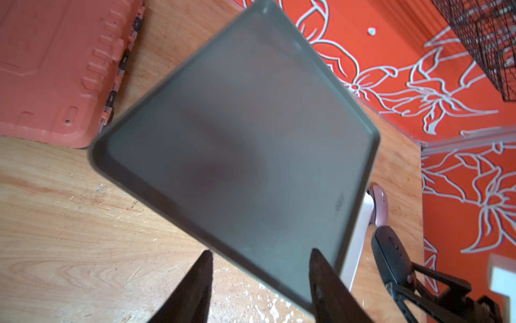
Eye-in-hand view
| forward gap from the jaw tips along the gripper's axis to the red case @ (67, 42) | 7.8 in |
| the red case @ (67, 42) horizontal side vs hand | left |
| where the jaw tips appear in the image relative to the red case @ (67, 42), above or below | below |
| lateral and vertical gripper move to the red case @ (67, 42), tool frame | 9.5 in to the left / 4.2 in up |
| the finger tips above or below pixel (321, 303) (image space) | above |
